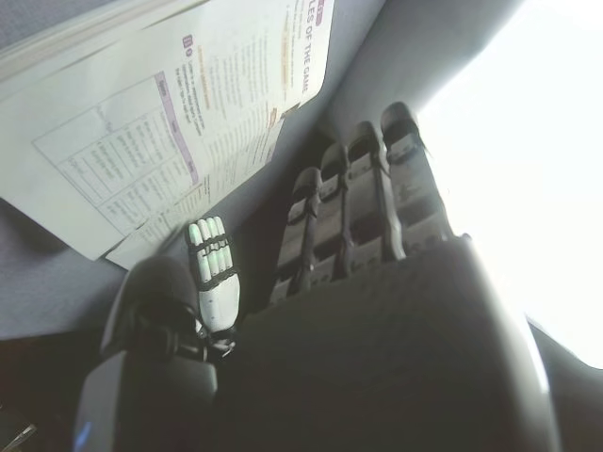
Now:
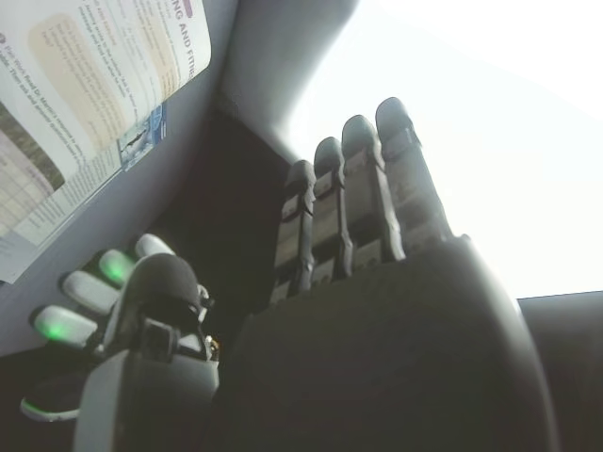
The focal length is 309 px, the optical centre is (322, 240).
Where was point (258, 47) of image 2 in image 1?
[376, 74]
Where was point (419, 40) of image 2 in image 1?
[556, 76]
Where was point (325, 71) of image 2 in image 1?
[442, 100]
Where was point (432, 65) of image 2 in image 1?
[566, 103]
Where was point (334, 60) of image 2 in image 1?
[454, 91]
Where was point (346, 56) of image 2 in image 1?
[468, 88]
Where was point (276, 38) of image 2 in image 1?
[397, 66]
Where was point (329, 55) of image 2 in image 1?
[450, 85]
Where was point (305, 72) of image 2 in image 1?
[420, 100]
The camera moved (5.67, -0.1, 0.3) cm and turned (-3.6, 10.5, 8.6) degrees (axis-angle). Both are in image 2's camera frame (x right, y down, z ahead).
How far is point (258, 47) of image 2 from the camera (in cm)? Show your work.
Match in image 1: (376, 74)
Lens distortion: small
Corrected for the turn = (376, 74) rotated by (3.6, -10.5, -8.6) degrees = (292, 47)
Disparity in x = 292 - 258 = 34 px
Pixels from centre = 292 - 322 = -30 px
Depth = (focal length × move right - pixels from centre × move ahead) / disparity = (309 × 5.67 - (-30) × 0.3) / 34 = (1752.03 - (-9)) / 34 = 1761.03 / 34 = 51.8 cm
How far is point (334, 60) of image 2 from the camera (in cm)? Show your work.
Match in image 1: (454, 91)
Lens distortion: small
Corrected for the turn = (454, 91) rotated by (3.6, -10.5, -8.6) degrees = (371, 61)
Disparity in x = 371 - 334 = 37 px
Pixels from centre = 371 - 322 = 49 px
Depth = (focal length × move right - pixels from centre × move ahead) / disparity = (309 × 5.67 - 49 × 0.3) / 37 = (1752.03 - 14.7) / 37 = 1737.33 / 37 = 47.0 cm
